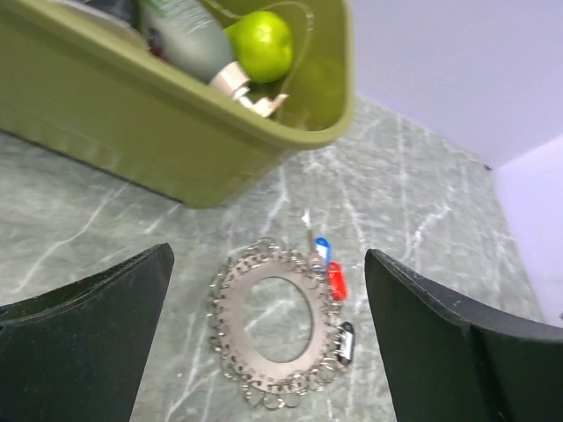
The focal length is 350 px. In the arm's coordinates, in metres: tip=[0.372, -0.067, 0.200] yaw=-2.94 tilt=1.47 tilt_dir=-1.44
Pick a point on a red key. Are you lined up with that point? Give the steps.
Red key: pixel (337, 280)
Going straight down, the gripper lands at: (150, 335)
Error right in the image ~ 0.204 m
Error up in the image ~ 0.090 m
Image right, in the arm's axes = (cos(yaw), sin(yaw)) = (cos(-2.94), sin(-2.94)) = (-0.980, -0.200)
Image up, in the arm's axes = (-sin(yaw), cos(yaw)) = (0.200, -0.980)
Move = error right * image right + error up * image up = 0.204 * (-0.980, -0.200) + 0.090 * (0.200, -0.980) = (-0.182, -0.129) m
Target = tip + move = (0.372, -0.067) + (-0.182, -0.129) = (0.190, -0.196) m
Distance to move = sqrt((-0.182)**2 + (-0.129)**2) = 0.223 m
Lined up (within 0.02 m)? 0.223 >= 0.02, so no
